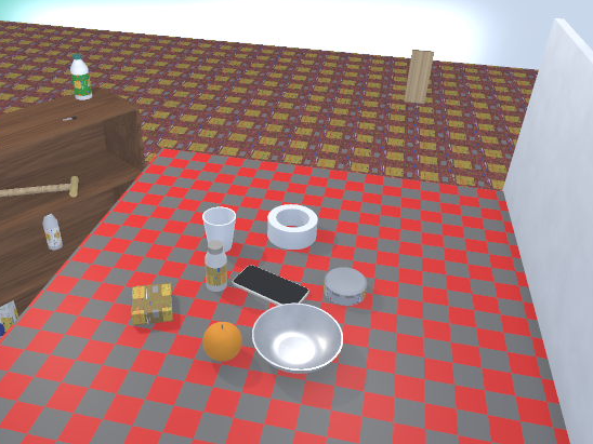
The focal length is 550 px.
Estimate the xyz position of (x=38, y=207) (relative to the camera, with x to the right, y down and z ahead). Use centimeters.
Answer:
(-90.6, -4.9, 189.6)

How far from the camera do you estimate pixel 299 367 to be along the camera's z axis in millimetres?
956

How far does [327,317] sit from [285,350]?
0.098 metres

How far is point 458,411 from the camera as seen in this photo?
909mm

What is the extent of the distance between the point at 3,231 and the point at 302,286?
3.887 ft

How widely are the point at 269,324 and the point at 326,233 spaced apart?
0.345m

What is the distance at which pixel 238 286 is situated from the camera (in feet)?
3.671

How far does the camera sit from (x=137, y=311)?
3.314 ft

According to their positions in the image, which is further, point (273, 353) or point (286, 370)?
point (273, 353)

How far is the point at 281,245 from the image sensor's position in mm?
1237

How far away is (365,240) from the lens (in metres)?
1.282

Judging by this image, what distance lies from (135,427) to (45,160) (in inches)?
59.96

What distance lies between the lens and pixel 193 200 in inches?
54.50

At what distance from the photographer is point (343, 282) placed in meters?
1.101

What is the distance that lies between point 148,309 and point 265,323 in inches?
8.64

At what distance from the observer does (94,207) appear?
7.684 feet

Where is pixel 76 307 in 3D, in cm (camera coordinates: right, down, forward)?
(-42.5, 16.5, 105.0)

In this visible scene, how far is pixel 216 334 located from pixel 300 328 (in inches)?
6.72

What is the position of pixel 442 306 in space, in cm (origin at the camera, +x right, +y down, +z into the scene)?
(28.8, 16.7, 111.2)
